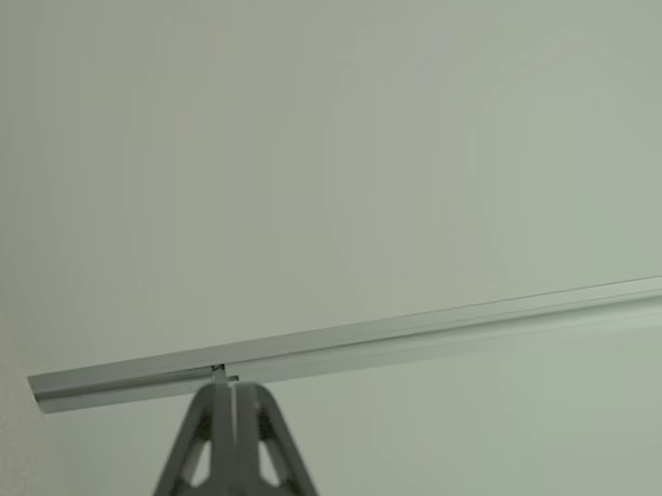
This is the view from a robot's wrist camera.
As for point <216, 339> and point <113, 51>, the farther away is point <216, 339>.
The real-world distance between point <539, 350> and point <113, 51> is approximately 24.6 in.
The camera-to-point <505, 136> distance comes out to 28.7 in.
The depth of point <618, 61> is 28.0 in.
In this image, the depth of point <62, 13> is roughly 24.1 in.
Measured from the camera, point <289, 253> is 29.3 in away.
